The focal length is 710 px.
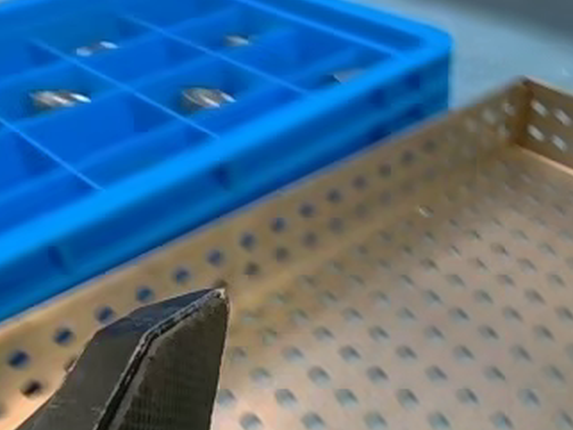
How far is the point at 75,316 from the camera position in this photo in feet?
0.790

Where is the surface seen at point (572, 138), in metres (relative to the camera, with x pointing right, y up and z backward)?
(0.146, 0.040, -0.348)

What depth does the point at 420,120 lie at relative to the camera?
1.148 ft

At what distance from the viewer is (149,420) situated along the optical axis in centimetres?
7.4

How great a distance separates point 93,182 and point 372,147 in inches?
4.55

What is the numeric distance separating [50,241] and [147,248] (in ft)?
0.126

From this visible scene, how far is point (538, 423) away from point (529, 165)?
0.173 metres

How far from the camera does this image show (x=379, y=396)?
0.242 meters

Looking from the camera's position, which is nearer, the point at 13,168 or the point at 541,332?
the point at 541,332

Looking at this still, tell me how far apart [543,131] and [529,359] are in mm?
153

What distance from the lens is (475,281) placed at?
0.289 meters

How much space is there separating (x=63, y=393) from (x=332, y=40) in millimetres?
364

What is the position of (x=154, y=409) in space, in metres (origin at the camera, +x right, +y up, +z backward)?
(-0.014, -0.021, -0.076)

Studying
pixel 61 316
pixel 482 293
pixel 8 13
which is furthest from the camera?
pixel 8 13

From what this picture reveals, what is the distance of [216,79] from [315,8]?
3.14 inches

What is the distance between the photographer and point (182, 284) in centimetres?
26.5

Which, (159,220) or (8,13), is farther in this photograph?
(8,13)

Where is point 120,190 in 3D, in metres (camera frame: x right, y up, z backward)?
(-0.057, 0.008, -0.256)

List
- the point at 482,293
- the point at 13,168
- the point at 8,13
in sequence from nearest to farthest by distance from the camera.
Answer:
1. the point at 482,293
2. the point at 13,168
3. the point at 8,13

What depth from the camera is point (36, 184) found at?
11.75 inches

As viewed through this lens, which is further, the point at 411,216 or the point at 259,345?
the point at 411,216

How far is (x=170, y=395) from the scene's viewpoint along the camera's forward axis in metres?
0.080

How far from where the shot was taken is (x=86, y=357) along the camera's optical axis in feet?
0.258
